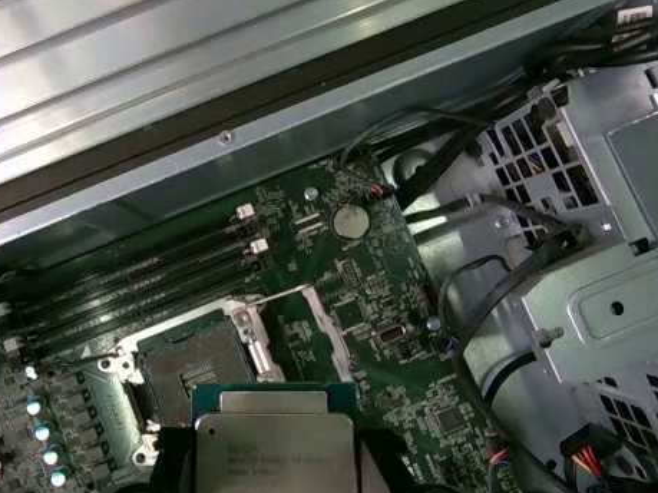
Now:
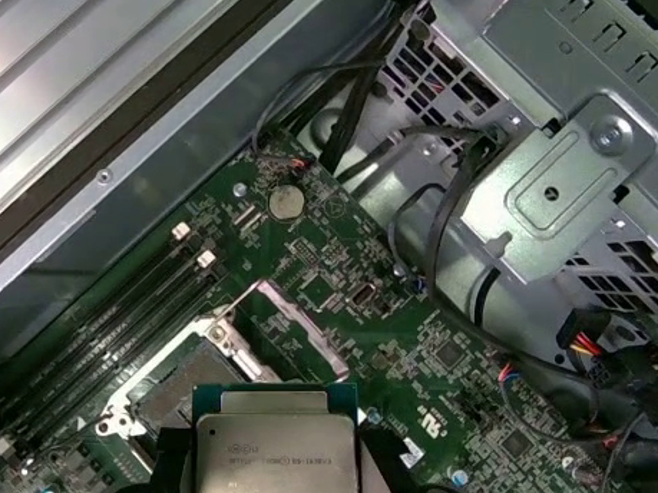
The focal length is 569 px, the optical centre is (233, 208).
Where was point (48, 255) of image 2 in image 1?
[132, 189]
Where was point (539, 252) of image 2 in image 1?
[584, 358]
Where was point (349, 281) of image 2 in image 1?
[381, 316]
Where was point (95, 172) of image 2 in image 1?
[219, 131]
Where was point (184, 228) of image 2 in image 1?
[249, 210]
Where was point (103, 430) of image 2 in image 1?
[105, 366]
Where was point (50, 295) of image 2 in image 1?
[108, 226]
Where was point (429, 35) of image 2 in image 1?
[553, 116]
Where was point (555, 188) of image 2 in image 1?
[622, 304]
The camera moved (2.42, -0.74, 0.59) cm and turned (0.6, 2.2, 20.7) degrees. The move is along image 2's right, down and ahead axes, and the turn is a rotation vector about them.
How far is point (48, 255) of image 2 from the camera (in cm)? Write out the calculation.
Match in image 1: (132, 189)
Lens distortion: small
Without the rotation = (132, 189) rotated by (-0.6, -2.2, -20.7) degrees = (111, 236)
Parallax in x = 111 - 48 = 63 px
Pixels from centre = 111 - 233 = -122 px
Depth = (focal length · move right - pixels from centre · move ahead) / parallax = (569 · 2.42 - (-122) · 0.59) / 63 = (1376.98 - (-71.98)) / 63 = 1448.96 / 63 = 23.0 cm
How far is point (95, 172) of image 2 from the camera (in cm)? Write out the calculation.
Match in image 1: (219, 131)
Lens distortion: small
Without the rotation = (219, 131) rotated by (-0.6, -2.2, -20.7) degrees = (172, 151)
Parallax in x = 172 - 95 = 77 px
Pixels from centre = 172 - 233 = -61 px
Depth = (focal length · move right - pixels from centre · move ahead) / parallax = (569 · 2.42 - (-61) · 0.59) / 77 = (1376.98 - (-35.99)) / 77 = 1412.97 / 77 = 18.4 cm
